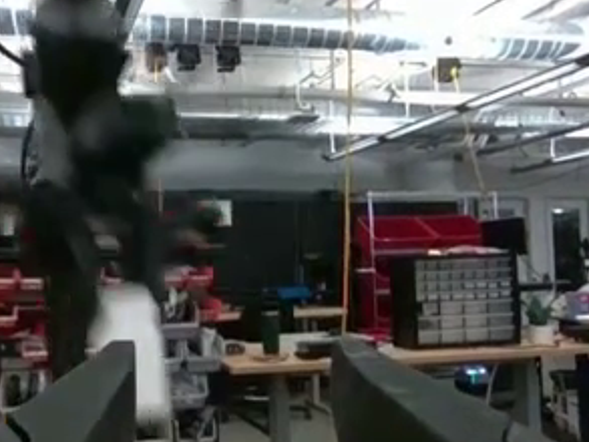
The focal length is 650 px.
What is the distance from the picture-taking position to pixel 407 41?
14.999ft

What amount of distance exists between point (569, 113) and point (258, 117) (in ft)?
8.723

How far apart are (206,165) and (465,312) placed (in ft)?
9.135

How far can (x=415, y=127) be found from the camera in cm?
563.1

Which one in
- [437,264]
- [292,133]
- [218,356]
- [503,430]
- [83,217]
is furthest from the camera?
[292,133]

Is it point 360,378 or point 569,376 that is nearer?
point 360,378

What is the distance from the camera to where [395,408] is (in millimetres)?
84

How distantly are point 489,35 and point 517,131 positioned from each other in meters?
1.391

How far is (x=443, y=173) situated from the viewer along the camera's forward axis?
19.472 feet

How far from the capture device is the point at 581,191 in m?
6.132

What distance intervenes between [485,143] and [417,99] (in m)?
0.904

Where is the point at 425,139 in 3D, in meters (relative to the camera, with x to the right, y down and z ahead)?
(1.056, -0.677, 5.846)

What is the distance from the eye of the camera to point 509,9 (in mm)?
4901

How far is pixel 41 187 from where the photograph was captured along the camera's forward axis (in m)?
0.394

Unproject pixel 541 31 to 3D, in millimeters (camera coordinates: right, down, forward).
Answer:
(1635, -1284, 4898)

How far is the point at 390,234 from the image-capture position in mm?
3602

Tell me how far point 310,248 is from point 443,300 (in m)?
1.716

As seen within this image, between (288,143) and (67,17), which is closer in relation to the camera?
(67,17)

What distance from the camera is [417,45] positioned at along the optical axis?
4.613 metres

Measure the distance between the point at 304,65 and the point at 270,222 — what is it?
131.4cm

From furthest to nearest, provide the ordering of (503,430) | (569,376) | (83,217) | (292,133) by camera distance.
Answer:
(292,133) → (569,376) → (83,217) → (503,430)

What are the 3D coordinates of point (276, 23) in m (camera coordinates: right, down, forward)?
(-0.135, -1.244, 4.226)

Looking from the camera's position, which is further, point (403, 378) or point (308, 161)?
point (308, 161)
